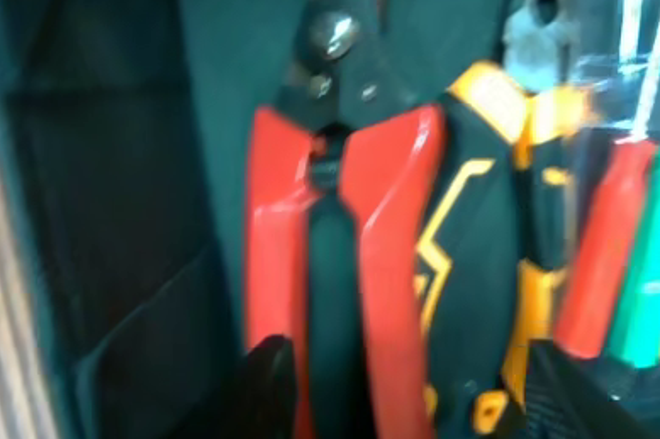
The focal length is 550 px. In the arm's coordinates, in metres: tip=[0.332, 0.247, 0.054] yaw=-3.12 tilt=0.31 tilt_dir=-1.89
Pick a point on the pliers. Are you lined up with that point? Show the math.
Pliers: at (346, 139)
Going straight down, the gripper lands at: (397, 295)
Gap right in the picture ≈ -0.011 m
Gap up in the picture ≈ 0.034 m
Picture right, in the arm's axes = (cos(yaw), sin(yaw)) = (cos(-3.12), sin(-3.12)) = (-1.000, -0.022)
Picture up, in the arm's axes = (-sin(yaw), cos(yaw)) = (0.022, -1.000)
Move = gap right × picture right + gap up × picture up = -0.011 × (-1.000, -0.022) + 0.034 × (0.022, -1.000) = (0.012, -0.034) m
Goal = tip + move = (0.332, 0.247) + (0.012, -0.034) = (0.344, 0.213) m
Distance to move = √(0.012² + (-0.034)²) = 0.036 m
Lined up (within 0.02 m)? 0.036 ≥ 0.02, so no
